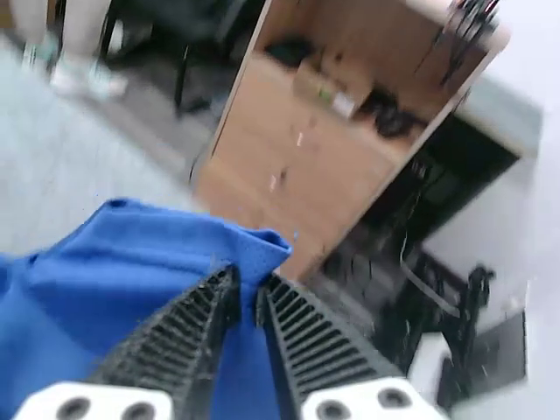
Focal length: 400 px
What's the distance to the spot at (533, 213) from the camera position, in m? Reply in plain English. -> That's 1.24 meters.
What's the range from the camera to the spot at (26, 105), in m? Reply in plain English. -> Roughly 0.50 meters.
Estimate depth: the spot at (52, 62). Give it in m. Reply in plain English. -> Around 1.56 meters.
